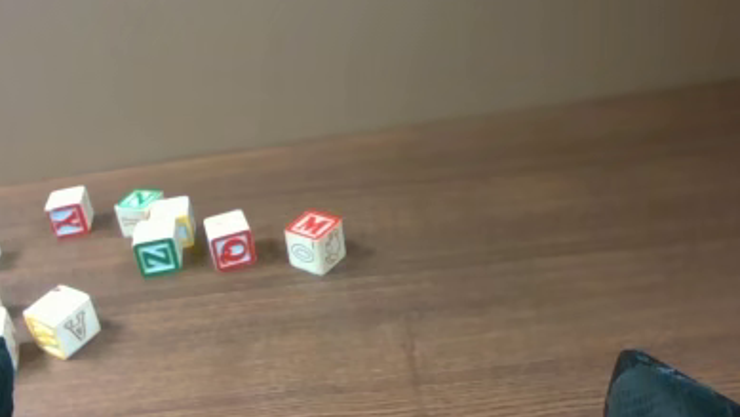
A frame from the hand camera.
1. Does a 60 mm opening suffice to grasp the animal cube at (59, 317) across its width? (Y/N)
Y.
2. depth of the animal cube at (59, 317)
381 mm.
